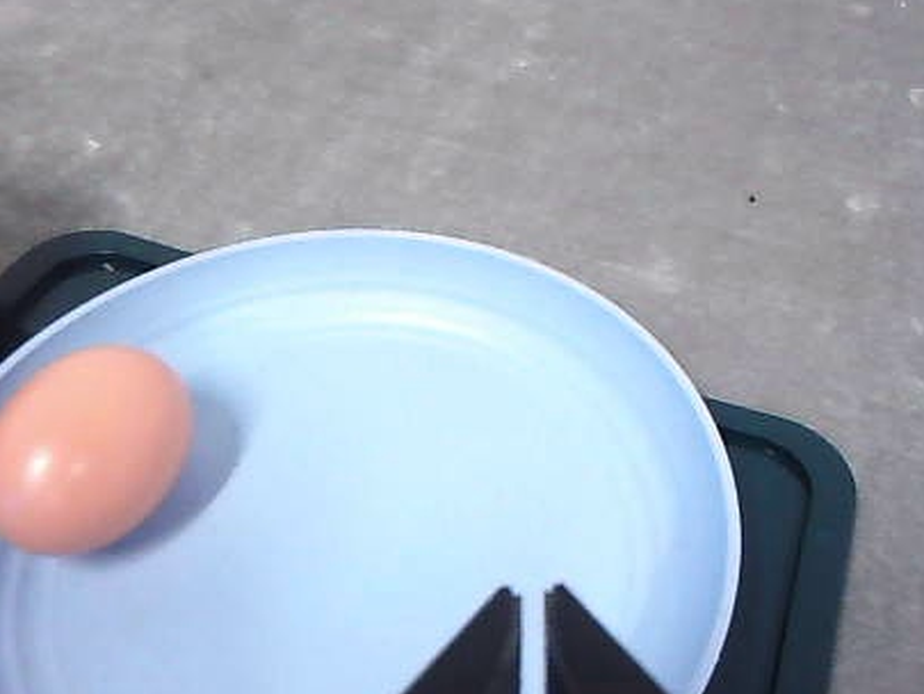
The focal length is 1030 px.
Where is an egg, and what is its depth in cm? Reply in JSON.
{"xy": [85, 450], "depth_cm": 24.0}
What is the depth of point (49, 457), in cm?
23.6
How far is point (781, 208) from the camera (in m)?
0.383
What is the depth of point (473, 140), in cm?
40.3
